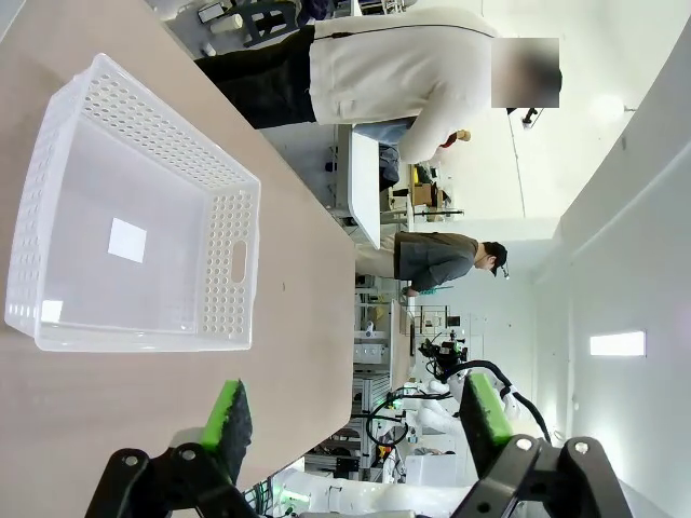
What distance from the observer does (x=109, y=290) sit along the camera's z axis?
347 mm

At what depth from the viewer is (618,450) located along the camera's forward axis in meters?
2.67

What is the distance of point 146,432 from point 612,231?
3.97m

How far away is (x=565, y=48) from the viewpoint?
9.852 ft

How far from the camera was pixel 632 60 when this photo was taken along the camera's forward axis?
8.681 feet

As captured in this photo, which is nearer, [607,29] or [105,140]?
[105,140]

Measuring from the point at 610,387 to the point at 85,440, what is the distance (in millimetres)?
4089

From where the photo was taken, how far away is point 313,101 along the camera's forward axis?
0.99 m

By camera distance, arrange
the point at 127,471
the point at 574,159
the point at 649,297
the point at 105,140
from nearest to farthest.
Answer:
the point at 127,471 → the point at 105,140 → the point at 649,297 → the point at 574,159

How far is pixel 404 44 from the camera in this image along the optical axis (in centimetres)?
85.1

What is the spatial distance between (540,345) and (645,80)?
359.0 cm

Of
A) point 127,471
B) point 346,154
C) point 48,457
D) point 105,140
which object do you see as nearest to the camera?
point 127,471

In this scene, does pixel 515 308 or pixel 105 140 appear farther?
pixel 515 308

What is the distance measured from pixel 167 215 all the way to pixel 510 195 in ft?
13.32

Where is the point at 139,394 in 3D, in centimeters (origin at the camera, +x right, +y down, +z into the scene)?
(-22.4, 14.5, 39.1)

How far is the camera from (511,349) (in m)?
4.68

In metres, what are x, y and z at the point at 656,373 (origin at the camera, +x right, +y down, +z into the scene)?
(2.532, 0.843, 2.272)

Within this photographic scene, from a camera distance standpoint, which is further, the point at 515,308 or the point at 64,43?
the point at 515,308

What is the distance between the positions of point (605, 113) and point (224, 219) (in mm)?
4111

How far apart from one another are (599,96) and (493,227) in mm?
1891

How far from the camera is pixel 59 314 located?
0.919 feet

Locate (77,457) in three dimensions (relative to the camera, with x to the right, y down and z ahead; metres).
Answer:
(-0.242, 0.177, 0.277)

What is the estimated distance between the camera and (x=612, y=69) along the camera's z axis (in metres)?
2.83
